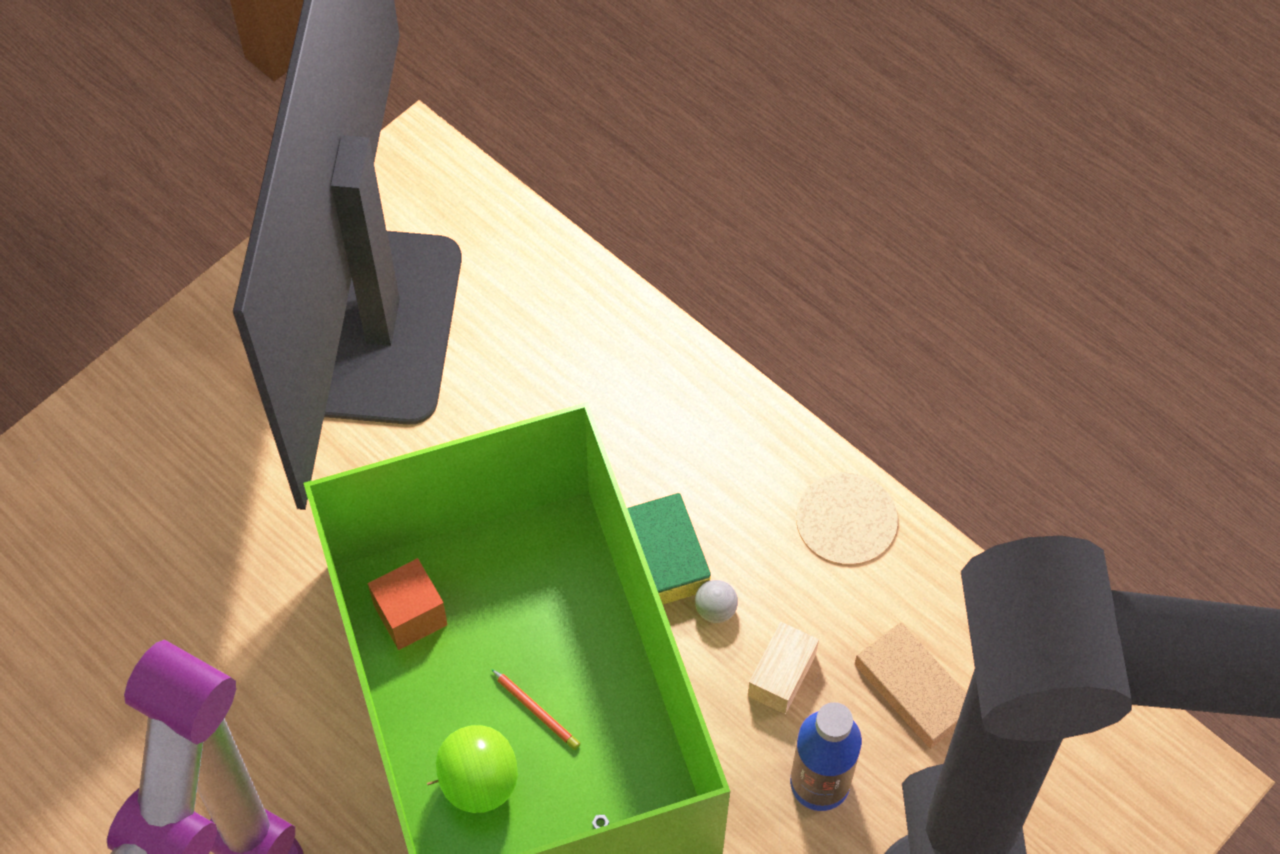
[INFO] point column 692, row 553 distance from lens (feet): 6.3
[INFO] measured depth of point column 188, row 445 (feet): 6.6
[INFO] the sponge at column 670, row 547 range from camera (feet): 6.3
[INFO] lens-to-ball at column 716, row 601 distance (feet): 6.2
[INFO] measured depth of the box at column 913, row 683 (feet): 6.1
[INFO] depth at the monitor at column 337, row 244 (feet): 6.2
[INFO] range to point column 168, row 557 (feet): 6.4
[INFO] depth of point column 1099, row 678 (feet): 4.0
